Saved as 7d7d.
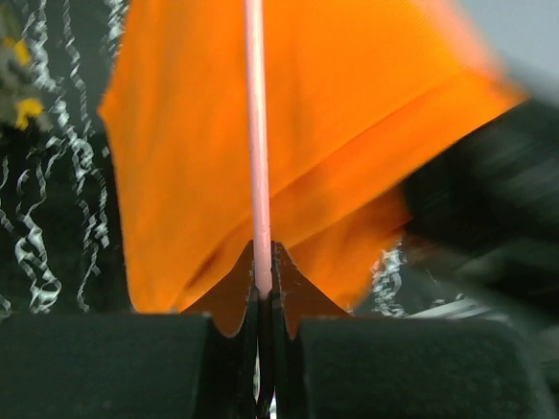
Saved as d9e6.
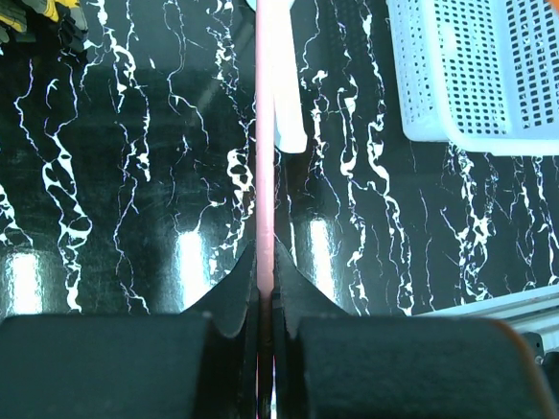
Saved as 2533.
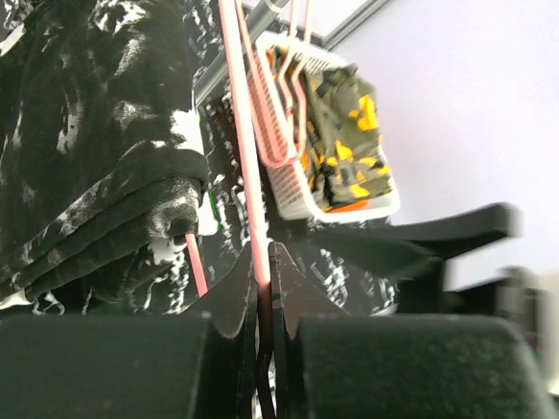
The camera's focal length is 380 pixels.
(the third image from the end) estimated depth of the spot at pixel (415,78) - 12.2 cm
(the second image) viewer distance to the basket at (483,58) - 51.6 cm
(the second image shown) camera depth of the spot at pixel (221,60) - 38.6 cm
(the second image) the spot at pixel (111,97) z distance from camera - 34.5 cm
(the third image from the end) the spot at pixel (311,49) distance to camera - 14.1 cm
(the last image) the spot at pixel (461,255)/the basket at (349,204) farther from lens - The basket at (349,204)
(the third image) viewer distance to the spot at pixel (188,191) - 18.4 cm
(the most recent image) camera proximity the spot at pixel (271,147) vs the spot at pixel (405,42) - The spot at pixel (271,147)
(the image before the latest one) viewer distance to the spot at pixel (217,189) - 37.3 cm
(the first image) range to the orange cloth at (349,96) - 13.5 cm
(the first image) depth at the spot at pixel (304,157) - 14.5 cm
